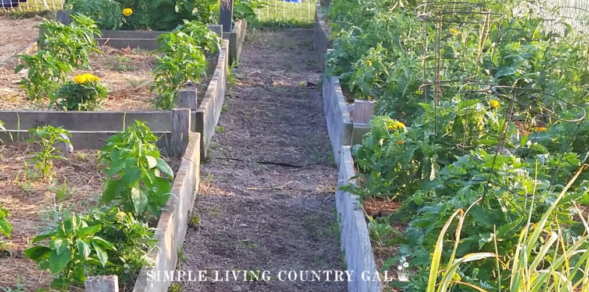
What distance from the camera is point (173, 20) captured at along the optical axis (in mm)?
8350

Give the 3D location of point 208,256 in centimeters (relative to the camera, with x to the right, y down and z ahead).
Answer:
(-54, 70, 388)

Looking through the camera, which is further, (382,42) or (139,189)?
(382,42)

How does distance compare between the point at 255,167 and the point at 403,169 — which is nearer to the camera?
the point at 403,169

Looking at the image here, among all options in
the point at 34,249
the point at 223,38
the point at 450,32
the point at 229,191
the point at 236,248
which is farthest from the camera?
the point at 223,38

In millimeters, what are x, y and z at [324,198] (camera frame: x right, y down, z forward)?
(233, 405, 4758)

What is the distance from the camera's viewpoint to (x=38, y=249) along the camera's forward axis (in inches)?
101

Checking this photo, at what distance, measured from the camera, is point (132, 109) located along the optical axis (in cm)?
543

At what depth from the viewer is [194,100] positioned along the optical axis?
495 centimetres

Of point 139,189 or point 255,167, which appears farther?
point 255,167

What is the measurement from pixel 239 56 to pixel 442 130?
630cm

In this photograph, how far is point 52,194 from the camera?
12.5ft

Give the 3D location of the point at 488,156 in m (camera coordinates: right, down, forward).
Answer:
(0.85, 0.04, 2.69)

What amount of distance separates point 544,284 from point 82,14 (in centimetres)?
630

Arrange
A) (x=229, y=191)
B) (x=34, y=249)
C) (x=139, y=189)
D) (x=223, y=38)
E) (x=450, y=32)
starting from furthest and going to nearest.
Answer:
(x=223, y=38), (x=450, y=32), (x=229, y=191), (x=139, y=189), (x=34, y=249)

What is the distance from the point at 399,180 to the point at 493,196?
1.01m

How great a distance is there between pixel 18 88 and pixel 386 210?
3.90 metres

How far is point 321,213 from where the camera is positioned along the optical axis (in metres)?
4.50

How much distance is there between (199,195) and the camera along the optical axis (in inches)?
183

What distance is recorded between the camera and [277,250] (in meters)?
4.00

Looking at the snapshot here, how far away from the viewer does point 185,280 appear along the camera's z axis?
358cm

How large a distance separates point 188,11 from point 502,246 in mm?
6628

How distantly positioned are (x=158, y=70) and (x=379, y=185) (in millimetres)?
2757
